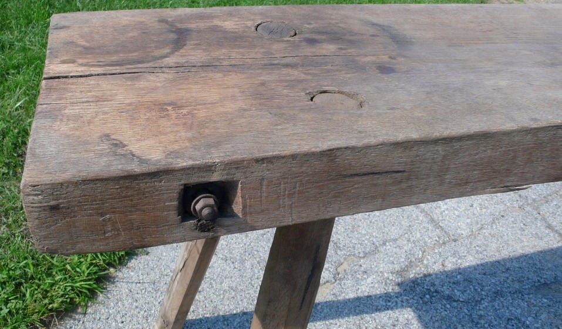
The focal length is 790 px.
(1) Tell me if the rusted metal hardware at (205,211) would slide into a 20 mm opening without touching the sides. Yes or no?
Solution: No
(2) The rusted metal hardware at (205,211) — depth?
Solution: 879 mm
